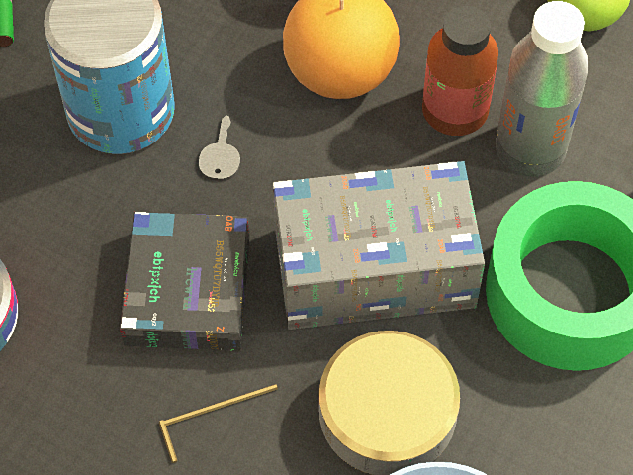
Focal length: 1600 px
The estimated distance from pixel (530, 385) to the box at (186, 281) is 8.9 in.
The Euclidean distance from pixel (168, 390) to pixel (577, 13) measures 13.4 in.
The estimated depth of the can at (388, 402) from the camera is 37.7 in.
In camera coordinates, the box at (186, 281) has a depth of 39.6 in.
